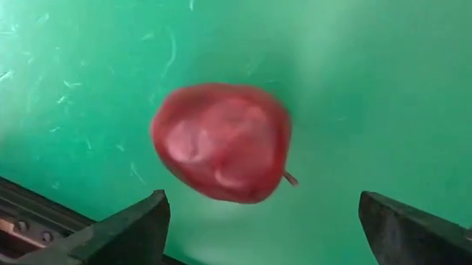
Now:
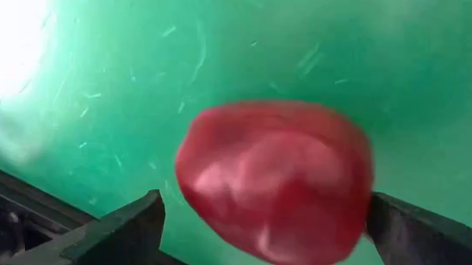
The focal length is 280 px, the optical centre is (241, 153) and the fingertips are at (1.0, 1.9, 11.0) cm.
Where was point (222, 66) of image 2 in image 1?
[188, 65]
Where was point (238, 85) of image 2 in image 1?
[200, 81]
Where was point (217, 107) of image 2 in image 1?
[185, 89]
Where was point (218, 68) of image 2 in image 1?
[184, 66]
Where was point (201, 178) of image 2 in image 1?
[172, 133]
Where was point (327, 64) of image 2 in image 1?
[264, 67]
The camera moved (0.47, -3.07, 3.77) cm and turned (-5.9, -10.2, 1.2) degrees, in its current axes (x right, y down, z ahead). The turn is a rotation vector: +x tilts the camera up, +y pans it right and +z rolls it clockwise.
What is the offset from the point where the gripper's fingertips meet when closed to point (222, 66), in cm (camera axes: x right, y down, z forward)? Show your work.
In image 1: (188, 65)
Lens distortion: small
Corrected for the turn = (188, 65) rotated by (5.9, 10.2, -1.2) degrees = (235, 35)
Shift in y = 35 - 66 = -31 px
Pixels from centre = 35 - 153 = -118 px
Depth = (focal length * move down - pixels from centre * move ahead) / shift = (280 * (-3.07) - (-118) * 3.77) / (-31) = (-859.6 - (-444.86)) / (-31) = -414.74 / (-31) = 13.4 cm
Right of the camera = (x - centre x) * depth / focal length = (222 - 241) * 13.4 / 280 = -0.9 cm
Down from the camera = (y - centre y) * depth / focal length = (66 - 153) * 13.4 / 280 = -4.2 cm
From the fingertips = (right, down, depth) - fingertips = (-0.9, -4.2, 13.4) - (1.0, 1.9, 11.0) = (-1.9, -6.1, 2.4) cm
Would closing now pinch that exact spot? no
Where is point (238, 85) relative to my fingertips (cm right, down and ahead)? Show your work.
In image 1: (200, 81)
Lens distortion: small
Corrected for the turn = (200, 81) rotated by (5.9, 10.2, -1.2) degrees = (248, 51)
Shift in y = 51 - 85 = -34 px
Pixels from centre = 51 - 153 = -102 px
Depth = (focal length * move down - pixels from centre * move ahead) / shift = (280 * (-3.07) - (-102) * 3.77) / (-34) = (-859.6 - (-384.54)) / (-34) = -475.06 / (-34) = 14.0 cm
Right of the camera = (x - centre x) * depth / focal length = (238 - 241) * 14.0 / 280 = -0.1 cm
Down from the camera = (y - centre y) * depth / focal length = (85 - 153) * 14.0 / 280 = -3.4 cm
From the fingertips = (right, down, depth) - fingertips = (-0.1, -3.4, 14.0) - (1.0, 1.9, 11.0) = (-1.1, -5.3, 3.0) cm
Would closing now pinch that exact spot? no
